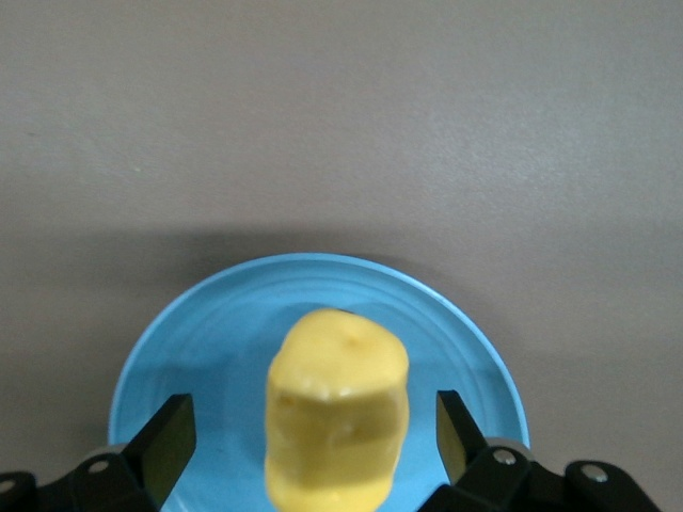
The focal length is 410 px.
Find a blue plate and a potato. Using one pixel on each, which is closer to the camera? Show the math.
Blue plate: pixel (212, 341), depth ≈ 20.2 cm
Potato: pixel (338, 416), depth ≈ 15.3 cm
Depths: 15.3 < 20.2
Closer to the camera: potato
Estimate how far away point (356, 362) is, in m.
0.160
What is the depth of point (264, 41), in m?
0.193
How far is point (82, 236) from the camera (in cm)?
20.9
